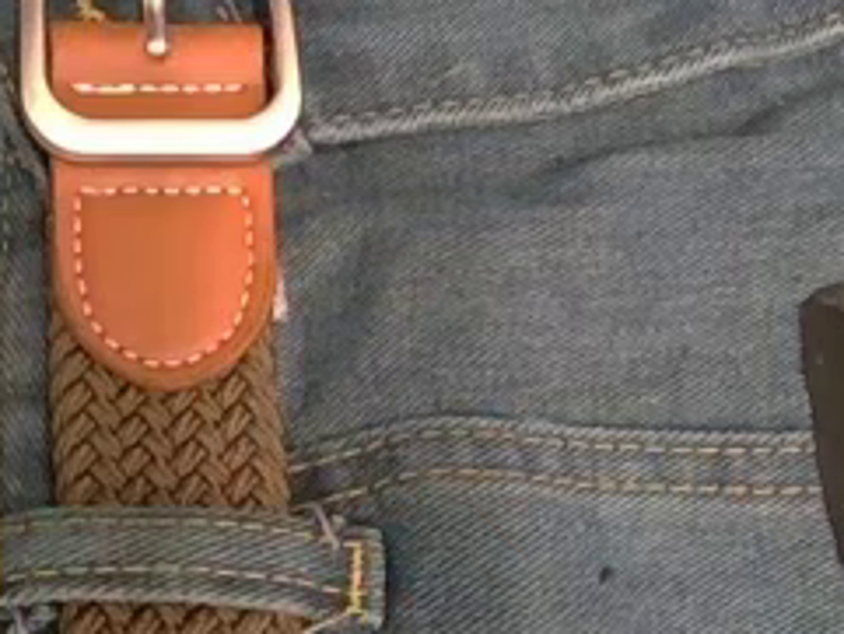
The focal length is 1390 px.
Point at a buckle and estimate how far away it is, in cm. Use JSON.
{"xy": [68, 134], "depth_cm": 18.7}
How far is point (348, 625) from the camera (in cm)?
18.2
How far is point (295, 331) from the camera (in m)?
0.208
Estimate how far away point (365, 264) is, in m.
0.212
